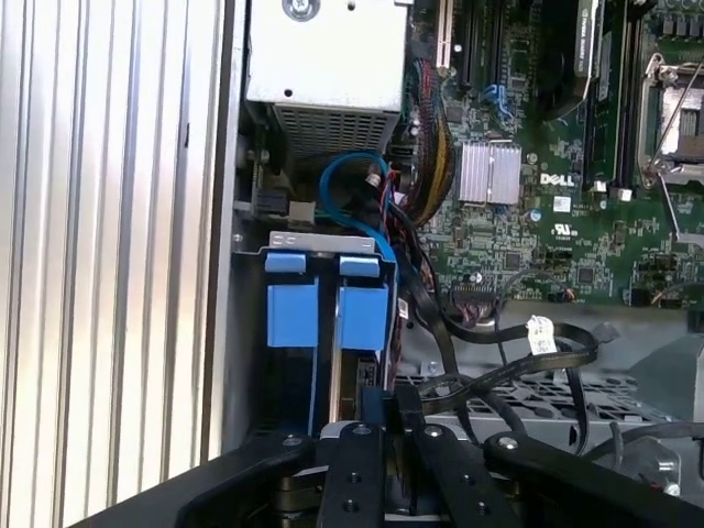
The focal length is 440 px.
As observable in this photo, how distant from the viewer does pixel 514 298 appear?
325mm

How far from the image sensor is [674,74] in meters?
0.322

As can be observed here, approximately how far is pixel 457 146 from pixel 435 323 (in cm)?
16.0

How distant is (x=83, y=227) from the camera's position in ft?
1.075

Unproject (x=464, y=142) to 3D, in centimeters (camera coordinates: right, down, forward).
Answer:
(8.2, -9.3, 31.7)

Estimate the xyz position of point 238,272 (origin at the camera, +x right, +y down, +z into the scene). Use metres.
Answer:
(-0.048, 0.001, 0.182)

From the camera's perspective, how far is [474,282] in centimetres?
32.2

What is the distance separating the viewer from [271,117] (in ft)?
0.620

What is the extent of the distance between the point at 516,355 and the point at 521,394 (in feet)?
0.145

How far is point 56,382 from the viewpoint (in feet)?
1.086

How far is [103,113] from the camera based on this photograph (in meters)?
0.326

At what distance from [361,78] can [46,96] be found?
28.3 centimetres

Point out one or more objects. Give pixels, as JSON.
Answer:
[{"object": "loose black wires", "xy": [516, 369]}]

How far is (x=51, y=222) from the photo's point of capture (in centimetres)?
32.6

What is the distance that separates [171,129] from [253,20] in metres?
0.190

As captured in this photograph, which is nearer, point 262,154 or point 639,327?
point 262,154

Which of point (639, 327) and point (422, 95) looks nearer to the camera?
point (422, 95)
